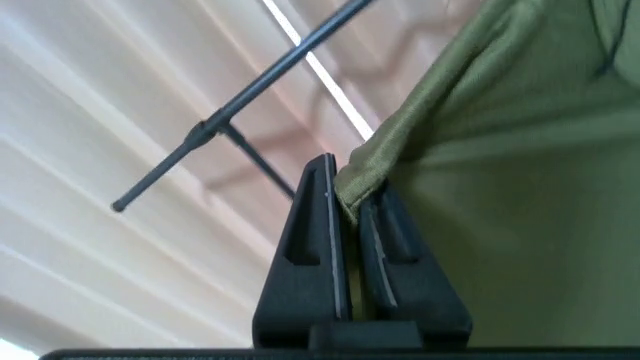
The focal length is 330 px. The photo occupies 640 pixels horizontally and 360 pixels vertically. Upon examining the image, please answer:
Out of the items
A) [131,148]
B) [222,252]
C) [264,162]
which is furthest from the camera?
[222,252]

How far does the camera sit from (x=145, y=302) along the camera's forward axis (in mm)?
1081

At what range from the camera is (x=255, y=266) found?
3.367 feet

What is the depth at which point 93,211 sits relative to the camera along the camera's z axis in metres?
0.865

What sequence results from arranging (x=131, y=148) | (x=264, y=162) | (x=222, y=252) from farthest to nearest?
(x=222, y=252)
(x=131, y=148)
(x=264, y=162)

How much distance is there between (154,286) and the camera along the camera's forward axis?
1.039 meters

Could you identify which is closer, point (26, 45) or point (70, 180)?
point (26, 45)

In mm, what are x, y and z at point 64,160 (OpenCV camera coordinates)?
(-592, -43, 775)

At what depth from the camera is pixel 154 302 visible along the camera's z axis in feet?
3.555

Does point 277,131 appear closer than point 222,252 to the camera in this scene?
Yes

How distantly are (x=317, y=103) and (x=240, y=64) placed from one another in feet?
0.608

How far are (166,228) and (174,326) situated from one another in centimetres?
47.6

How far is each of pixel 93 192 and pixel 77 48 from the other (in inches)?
14.05

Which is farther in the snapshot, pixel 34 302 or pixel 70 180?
pixel 34 302

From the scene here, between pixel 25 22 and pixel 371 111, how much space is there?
0.683 metres

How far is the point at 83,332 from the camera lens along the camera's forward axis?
1.127m

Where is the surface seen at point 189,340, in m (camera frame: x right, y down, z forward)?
(-0.467, 0.603, 1.218)

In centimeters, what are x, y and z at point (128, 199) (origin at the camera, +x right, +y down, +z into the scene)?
(-36.7, 4.1, 64.7)

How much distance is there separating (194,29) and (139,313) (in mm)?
948

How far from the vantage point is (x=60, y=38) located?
0.631 meters

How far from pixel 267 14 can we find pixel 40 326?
121.0cm

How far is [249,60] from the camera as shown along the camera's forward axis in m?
0.706

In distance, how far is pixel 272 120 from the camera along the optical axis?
767mm
